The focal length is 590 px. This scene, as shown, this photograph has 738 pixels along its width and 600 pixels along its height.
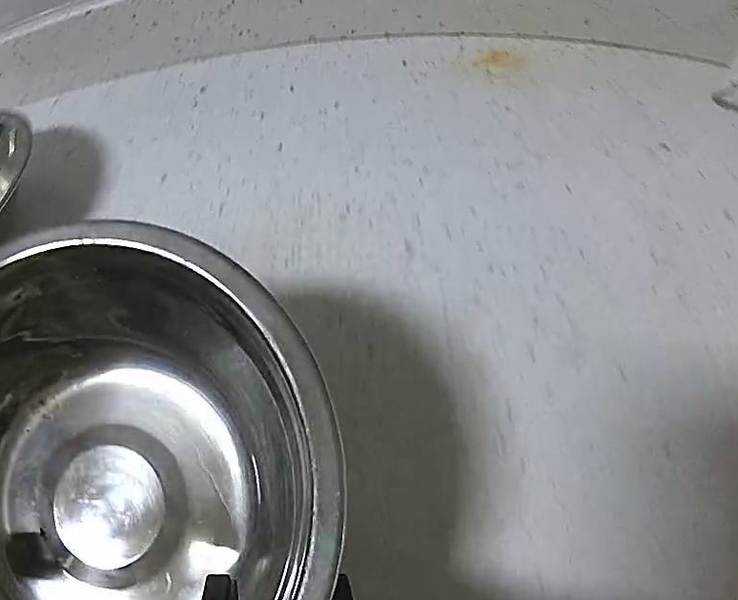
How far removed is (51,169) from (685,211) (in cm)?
27.2

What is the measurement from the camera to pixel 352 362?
0.560 feet

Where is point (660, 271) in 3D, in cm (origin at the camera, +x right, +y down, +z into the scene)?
(10.0, -1.5, 18.6)

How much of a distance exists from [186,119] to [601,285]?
0.613 ft

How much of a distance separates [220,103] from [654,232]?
0.19m

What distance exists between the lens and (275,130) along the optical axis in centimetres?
24.0

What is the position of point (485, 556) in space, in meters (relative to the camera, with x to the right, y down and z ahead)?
(0.031, 0.062, 0.136)

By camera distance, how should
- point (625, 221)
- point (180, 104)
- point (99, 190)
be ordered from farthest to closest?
point (180, 104) > point (99, 190) > point (625, 221)

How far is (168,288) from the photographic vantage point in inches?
5.09

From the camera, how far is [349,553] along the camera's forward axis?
138 millimetres

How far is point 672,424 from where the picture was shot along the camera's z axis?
0.505 ft

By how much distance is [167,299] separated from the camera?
0.13 metres

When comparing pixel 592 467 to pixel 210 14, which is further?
pixel 210 14

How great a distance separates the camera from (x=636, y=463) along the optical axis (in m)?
0.15

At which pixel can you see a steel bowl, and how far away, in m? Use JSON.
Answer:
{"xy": [98, 469], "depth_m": 0.135}

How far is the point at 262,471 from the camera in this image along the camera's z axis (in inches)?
5.12

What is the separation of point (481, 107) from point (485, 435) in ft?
0.48

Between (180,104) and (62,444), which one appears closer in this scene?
(62,444)
